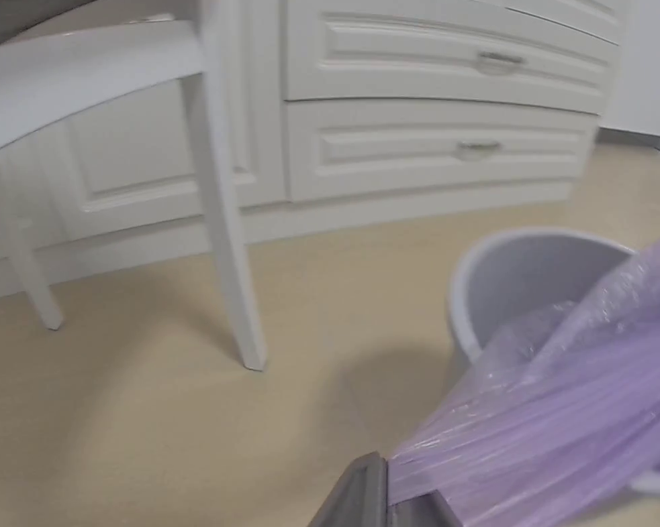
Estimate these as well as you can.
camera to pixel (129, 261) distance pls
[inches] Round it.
24 in
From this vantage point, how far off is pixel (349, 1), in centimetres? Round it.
45 cm
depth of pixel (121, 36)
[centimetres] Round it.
15 cm
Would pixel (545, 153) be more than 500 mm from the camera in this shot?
yes
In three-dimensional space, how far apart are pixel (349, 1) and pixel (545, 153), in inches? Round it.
23 in
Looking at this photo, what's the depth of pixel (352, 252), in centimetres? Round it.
65 cm
